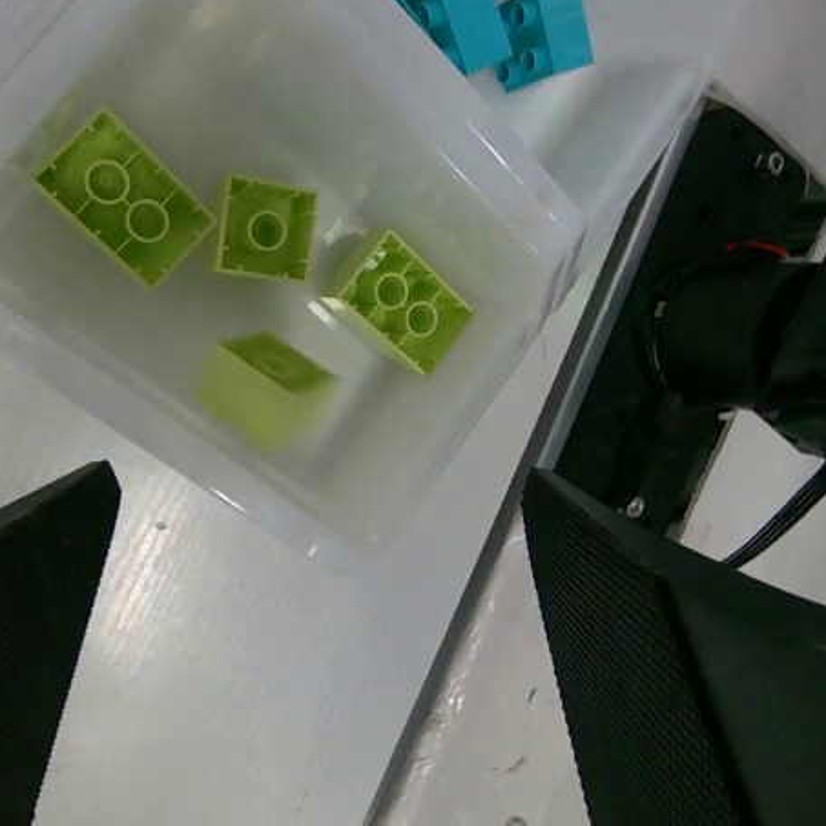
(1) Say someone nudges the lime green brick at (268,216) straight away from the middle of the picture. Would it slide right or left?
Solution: left
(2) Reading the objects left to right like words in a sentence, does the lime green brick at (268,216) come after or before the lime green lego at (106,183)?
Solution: after
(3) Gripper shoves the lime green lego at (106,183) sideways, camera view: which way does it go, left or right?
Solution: left
